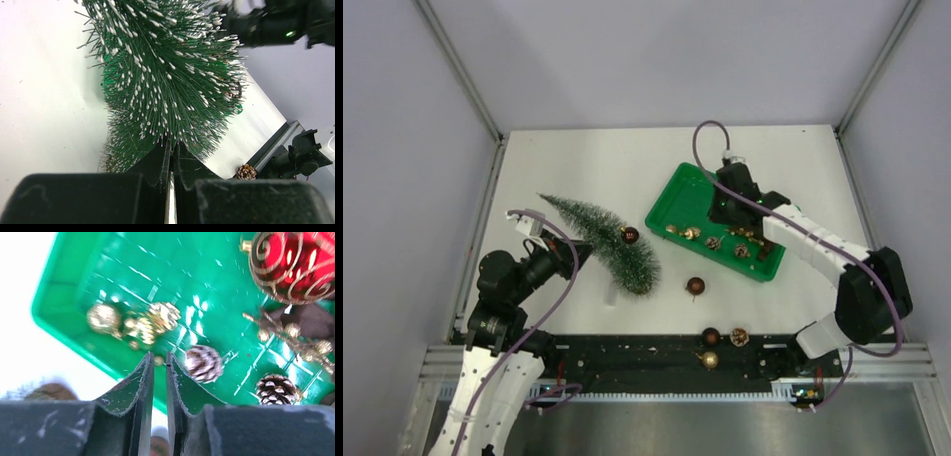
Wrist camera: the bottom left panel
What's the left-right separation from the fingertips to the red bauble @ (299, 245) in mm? 95 millimeters to the right
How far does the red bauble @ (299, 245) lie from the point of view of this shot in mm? around 155 millimeters
